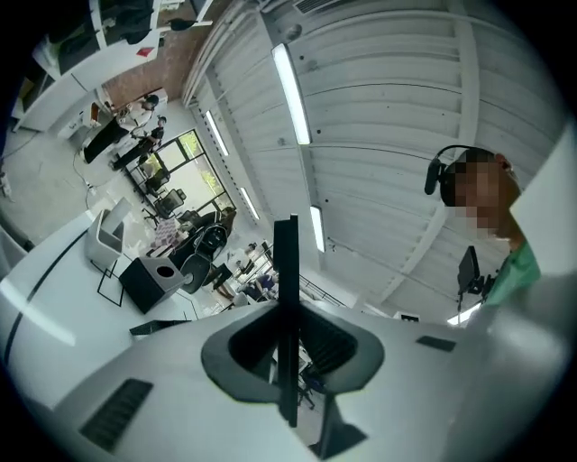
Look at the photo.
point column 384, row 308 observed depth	3.2 meters
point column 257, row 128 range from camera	2.4 meters
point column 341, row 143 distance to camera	1.6 meters
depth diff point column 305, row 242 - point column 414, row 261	2.6 meters
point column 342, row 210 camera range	2.5 meters
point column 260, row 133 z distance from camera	2.5 meters
